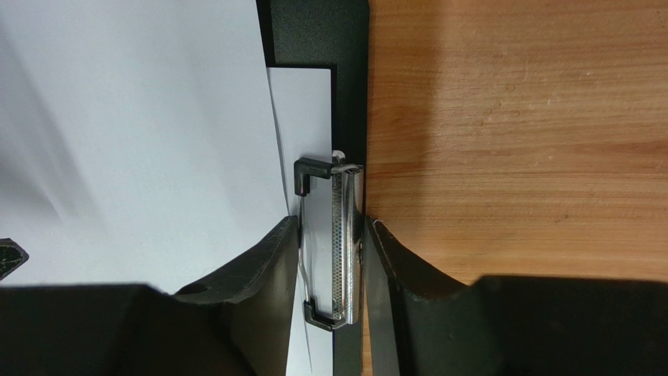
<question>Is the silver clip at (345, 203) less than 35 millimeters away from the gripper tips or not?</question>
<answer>yep</answer>
